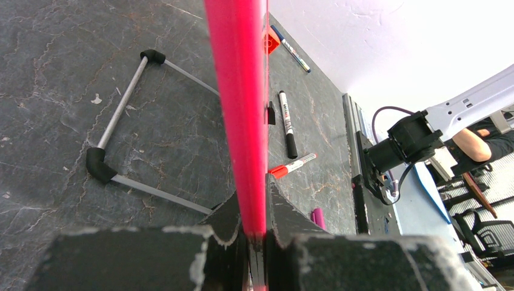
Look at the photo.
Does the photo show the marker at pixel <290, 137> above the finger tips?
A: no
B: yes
B
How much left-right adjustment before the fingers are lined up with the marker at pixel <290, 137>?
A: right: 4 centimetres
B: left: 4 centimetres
A
